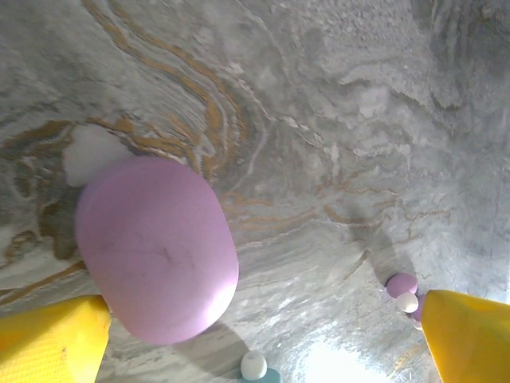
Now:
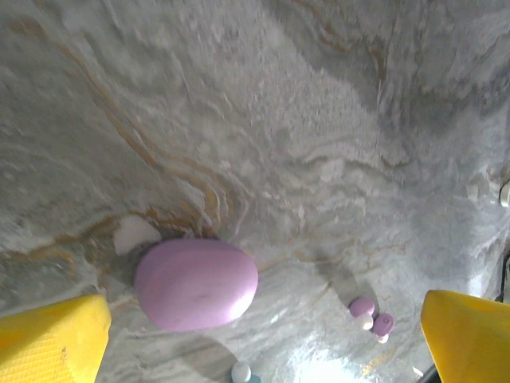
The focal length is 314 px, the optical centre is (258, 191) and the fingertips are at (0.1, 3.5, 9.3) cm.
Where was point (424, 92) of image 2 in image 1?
[484, 16]
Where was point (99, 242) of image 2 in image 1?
[38, 161]
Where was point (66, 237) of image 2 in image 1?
out of view
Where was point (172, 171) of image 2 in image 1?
[156, 64]
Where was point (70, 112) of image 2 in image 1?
out of view
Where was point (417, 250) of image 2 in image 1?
[462, 221]
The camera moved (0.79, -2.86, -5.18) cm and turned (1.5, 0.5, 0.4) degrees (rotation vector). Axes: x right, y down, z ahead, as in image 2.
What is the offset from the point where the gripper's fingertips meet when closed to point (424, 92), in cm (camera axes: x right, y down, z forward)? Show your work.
Same point in image 1: (484, 16)
Lens distortion: small
With the camera's turn undone = (484, 16) rotated by (-1.5, -0.5, -0.4) degrees = (476, 26)
Disparity in y = 26 - 92 = -66 px
Pixels from centre = 26 - 191 = -165 px
Depth = (focal length * move down - pixels from centre * move ahead) / disparity = (314 * (-2.86) - (-165) * (-5.18)) / (-66) = (-898.04 - 854.7) / (-66) = -1752.74 / (-66) = 26.6 cm
Right of the camera: about 14.2 cm
Down from the camera: about -8.5 cm
From the fingertips = (right, down, depth) - fingertips = (14.2, -8.5, 26.6) - (0.1, 3.5, 9.3) = (14.1, -12.0, 17.3) cm
Between the fingers? no
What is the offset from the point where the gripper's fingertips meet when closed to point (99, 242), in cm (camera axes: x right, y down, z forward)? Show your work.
Same point in image 1: (38, 161)
Lens distortion: small
With the camera's turn undone = (38, 161) rotated by (-1.5, -0.5, -0.4) degrees = (34, 171)
Disparity in y = 171 - 242 = -71 px
Pixels from centre = 171 - 191 = -20 px
Depth = (focal length * move down - pixels from centre * move ahead) / disparity = (314 * (-2.86) - (-20) * (-5.18)) / (-71) = (-898.04 - 103.6) / (-71) = -1001.64 / (-71) = 14.1 cm
Right of the camera = (x - centre x) * depth / focal length = (99 - 258) * 14.1 / 314 = -7.1 cm
Down from the camera = (y - centre y) * depth / focal length = (242 - 191) * 14.1 / 314 = 2.3 cm
From the fingertips = (right, down, depth) - fingertips = (-7.1, 2.3, 14.1) - (0.1, 3.5, 9.3) = (-7.2, -1.2, 4.8) cm
Between the fingers? no
